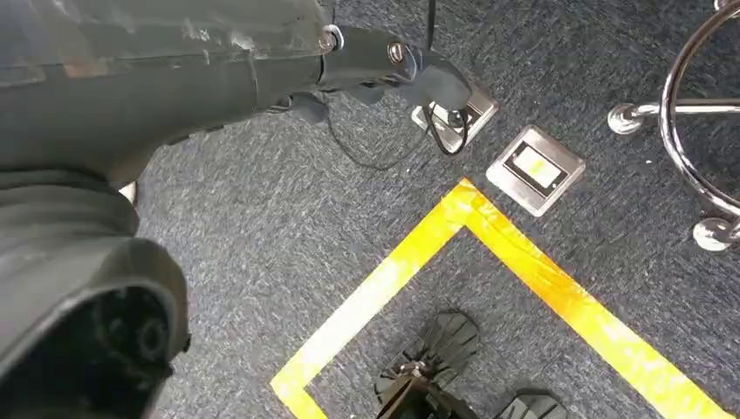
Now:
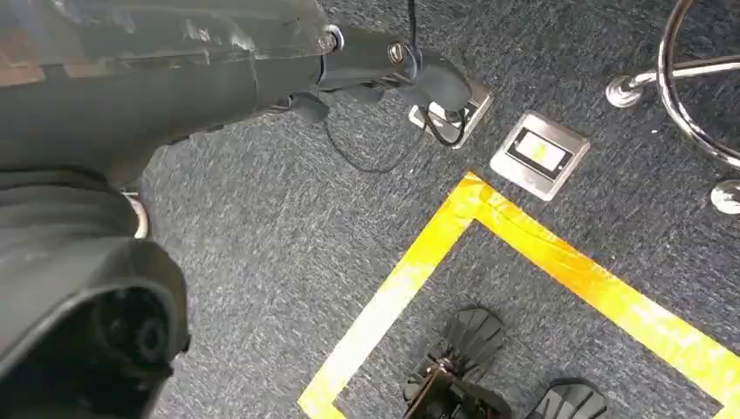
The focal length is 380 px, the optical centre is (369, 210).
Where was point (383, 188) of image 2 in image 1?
[377, 184]
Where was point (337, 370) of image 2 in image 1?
[312, 357]
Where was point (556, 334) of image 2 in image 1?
[529, 346]
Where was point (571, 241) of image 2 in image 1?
[555, 258]
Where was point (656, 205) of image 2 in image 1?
[640, 233]
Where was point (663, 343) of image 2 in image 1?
[629, 365]
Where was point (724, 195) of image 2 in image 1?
[706, 231]
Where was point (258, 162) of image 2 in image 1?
[255, 142]
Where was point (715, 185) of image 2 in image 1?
[698, 221]
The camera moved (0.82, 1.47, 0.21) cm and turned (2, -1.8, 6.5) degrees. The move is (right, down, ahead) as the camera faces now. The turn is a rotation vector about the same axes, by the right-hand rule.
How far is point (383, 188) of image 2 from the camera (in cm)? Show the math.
Match in image 1: (377, 184)
Lens distortion: small
Corrected for the turn = (377, 184) rotated by (-2, 1.8, -6.5) degrees = (387, 196)
Disparity in y = 196 - 188 = 8 px, too small to triangulate
Estimated depth ≈ 72.3 cm
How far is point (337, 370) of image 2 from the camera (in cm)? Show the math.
Match in image 1: (312, 357)
Lens distortion: small
Corrected for the turn = (312, 357) rotated by (-2, 1.8, -6.5) degrees = (341, 377)
Disparity in y = 377 - 370 = 7 px, too small to triangulate
Estimated depth ≈ 73.3 cm
